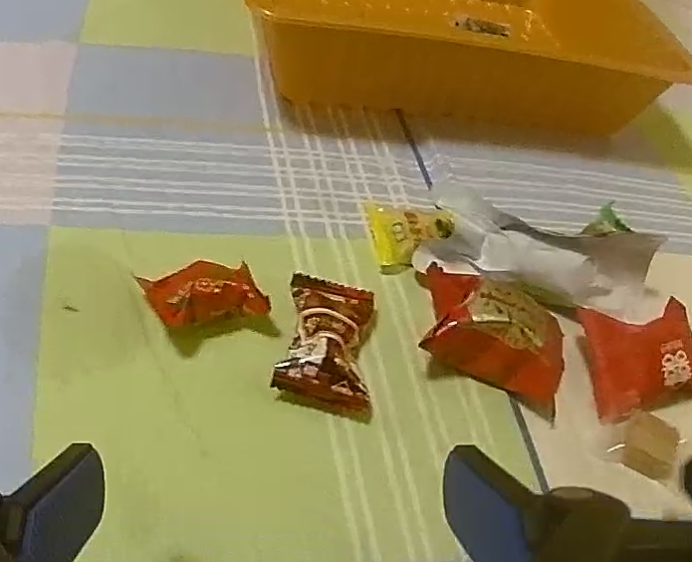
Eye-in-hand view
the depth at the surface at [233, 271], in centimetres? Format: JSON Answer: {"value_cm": 26.9}
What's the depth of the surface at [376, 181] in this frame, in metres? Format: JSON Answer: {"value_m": 0.350}
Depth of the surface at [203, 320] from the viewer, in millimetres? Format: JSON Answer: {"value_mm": 260}
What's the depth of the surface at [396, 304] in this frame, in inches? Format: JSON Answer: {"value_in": 11.7}
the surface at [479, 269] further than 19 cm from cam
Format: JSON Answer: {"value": true}
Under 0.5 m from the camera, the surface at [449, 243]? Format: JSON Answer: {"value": true}
